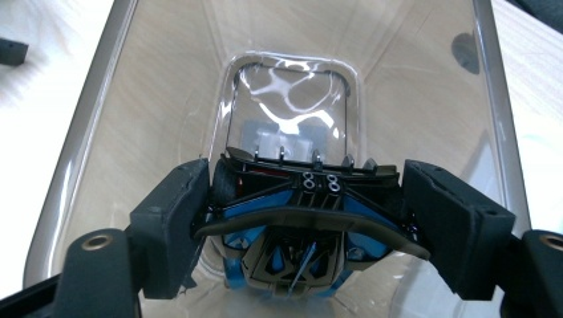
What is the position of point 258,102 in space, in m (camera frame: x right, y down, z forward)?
(-0.020, -0.049, 0.255)

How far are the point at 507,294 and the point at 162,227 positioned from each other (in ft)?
0.259

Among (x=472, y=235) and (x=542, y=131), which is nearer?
(x=472, y=235)

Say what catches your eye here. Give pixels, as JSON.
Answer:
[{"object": "clear plastic tub", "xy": [133, 100]}]

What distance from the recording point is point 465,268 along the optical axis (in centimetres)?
6.9

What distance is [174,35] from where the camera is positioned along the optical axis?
273mm

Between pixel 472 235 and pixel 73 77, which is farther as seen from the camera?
pixel 73 77

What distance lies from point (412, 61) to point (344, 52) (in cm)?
6.6

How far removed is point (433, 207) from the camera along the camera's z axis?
8.1 centimetres

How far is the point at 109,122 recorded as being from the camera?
242 millimetres

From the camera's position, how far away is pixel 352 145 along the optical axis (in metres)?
0.246

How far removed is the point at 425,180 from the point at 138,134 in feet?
0.741

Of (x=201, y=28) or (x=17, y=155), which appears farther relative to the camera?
(x=201, y=28)

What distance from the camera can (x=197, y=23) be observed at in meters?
0.278

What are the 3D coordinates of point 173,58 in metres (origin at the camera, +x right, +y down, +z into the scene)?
(-0.099, -0.092, 0.265)

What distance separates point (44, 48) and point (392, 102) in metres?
0.321

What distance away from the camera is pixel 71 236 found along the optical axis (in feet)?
0.698

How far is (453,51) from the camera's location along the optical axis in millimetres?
285
